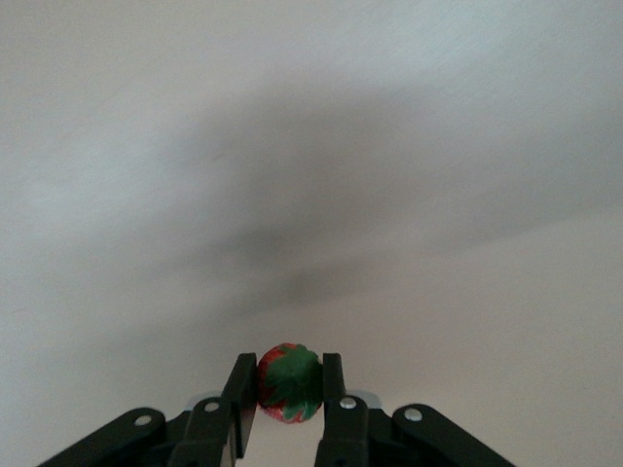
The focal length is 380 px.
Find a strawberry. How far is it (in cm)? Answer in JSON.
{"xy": [288, 369], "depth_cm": 14.6}
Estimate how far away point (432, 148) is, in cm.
23.5
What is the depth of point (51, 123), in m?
0.263
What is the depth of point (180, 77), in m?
0.239
